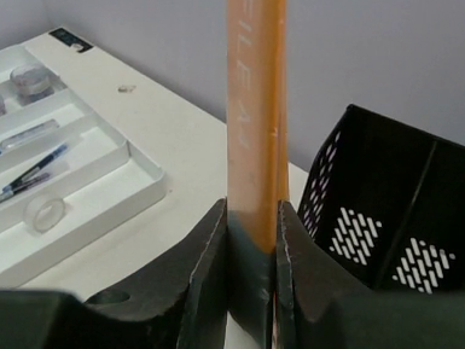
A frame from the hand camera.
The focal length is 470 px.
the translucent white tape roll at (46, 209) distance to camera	64.6 cm.
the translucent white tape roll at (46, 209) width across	4.7 cm.
